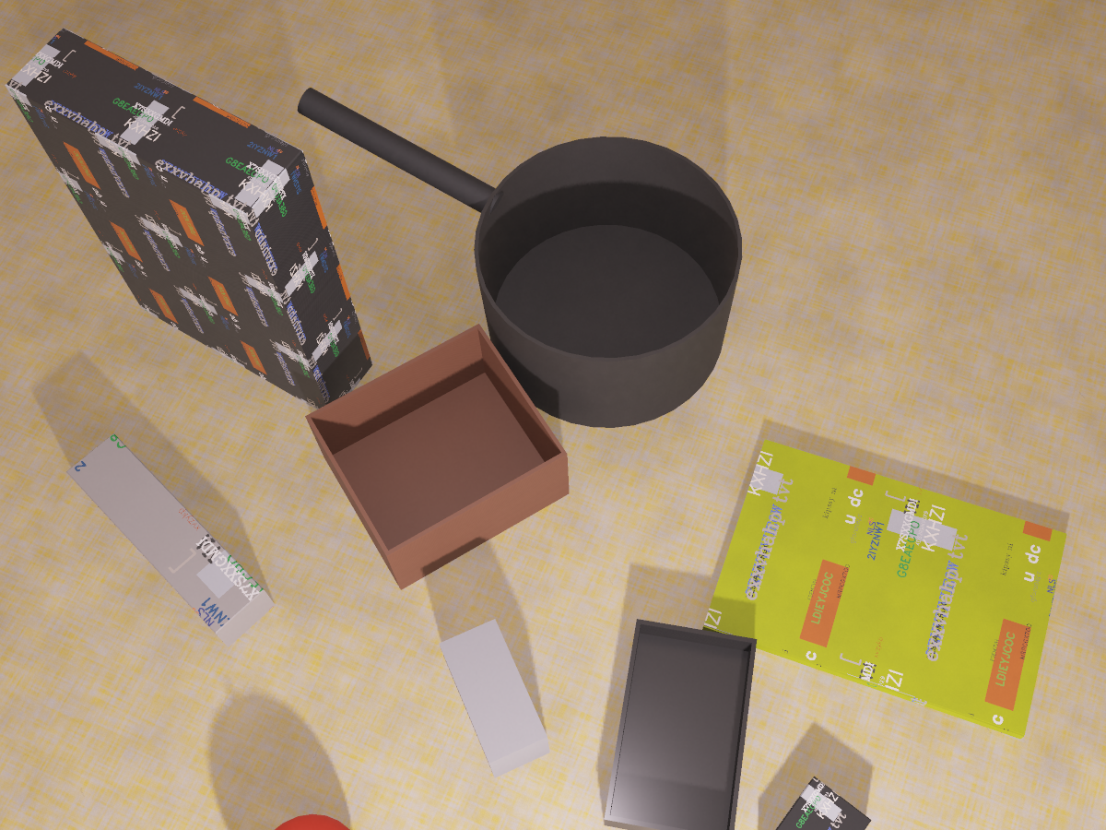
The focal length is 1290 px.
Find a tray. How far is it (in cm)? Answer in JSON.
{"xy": [681, 729], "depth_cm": 91.1}
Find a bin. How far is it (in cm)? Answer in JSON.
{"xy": [441, 455], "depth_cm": 101.1}
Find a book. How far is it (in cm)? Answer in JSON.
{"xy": [890, 586], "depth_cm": 94.6}
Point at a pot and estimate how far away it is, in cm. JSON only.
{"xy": [589, 266], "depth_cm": 108.3}
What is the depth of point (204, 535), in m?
0.952
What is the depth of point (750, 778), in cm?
89.7
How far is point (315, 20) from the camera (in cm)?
121.9
